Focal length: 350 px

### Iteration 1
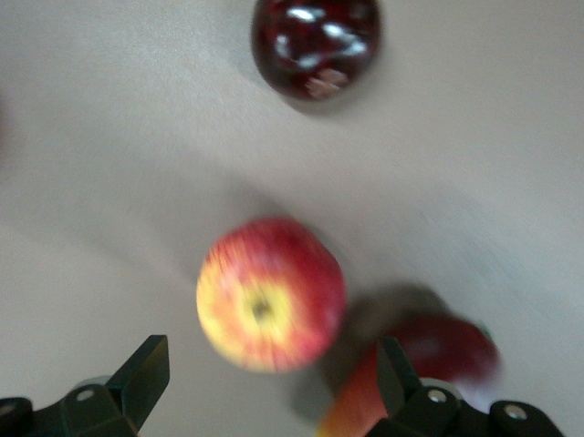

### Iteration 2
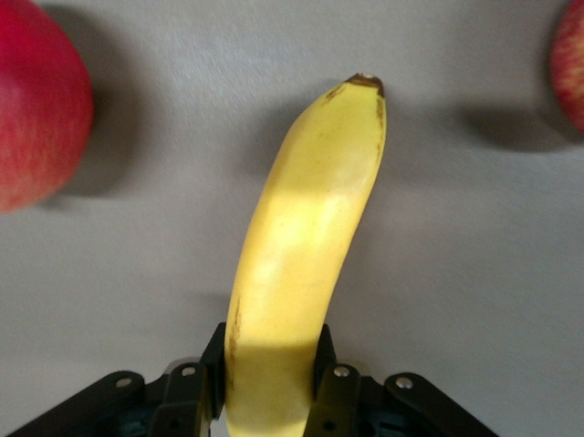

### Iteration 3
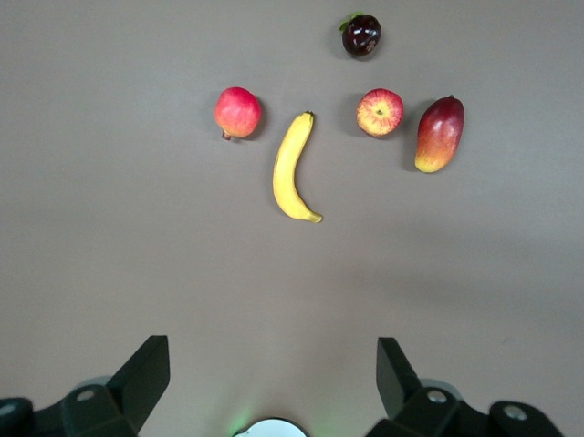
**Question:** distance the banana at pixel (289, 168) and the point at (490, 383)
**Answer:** 21.8 inches

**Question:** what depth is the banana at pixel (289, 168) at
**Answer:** 23.7 inches

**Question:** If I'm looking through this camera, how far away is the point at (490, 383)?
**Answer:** 26.2 inches

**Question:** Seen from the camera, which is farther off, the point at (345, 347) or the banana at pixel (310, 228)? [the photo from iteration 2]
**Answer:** The point at (345, 347)

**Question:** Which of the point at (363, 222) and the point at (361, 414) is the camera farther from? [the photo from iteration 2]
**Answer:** The point at (363, 222)

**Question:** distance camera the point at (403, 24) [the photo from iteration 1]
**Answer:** 7.6 inches

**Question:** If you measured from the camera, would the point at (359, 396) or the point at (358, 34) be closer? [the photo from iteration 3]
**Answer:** The point at (358, 34)

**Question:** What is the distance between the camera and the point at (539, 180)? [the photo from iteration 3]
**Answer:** 23.5 inches

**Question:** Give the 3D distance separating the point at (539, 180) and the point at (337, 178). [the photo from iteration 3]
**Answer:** 13.5 inches

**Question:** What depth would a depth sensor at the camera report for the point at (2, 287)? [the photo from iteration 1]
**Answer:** 9.0 inches

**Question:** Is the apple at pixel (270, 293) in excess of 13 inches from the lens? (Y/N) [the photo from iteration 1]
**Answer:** N

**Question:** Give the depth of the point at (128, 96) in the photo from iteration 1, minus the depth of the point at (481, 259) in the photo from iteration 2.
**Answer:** 1.7 inches

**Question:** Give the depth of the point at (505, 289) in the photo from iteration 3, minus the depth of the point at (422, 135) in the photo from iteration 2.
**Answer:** 19.2 inches

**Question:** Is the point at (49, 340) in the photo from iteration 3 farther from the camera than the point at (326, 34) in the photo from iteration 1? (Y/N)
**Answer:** Y

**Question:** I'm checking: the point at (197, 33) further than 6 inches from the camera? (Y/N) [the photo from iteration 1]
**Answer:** Y

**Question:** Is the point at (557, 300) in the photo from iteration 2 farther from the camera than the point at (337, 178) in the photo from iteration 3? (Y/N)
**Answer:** N

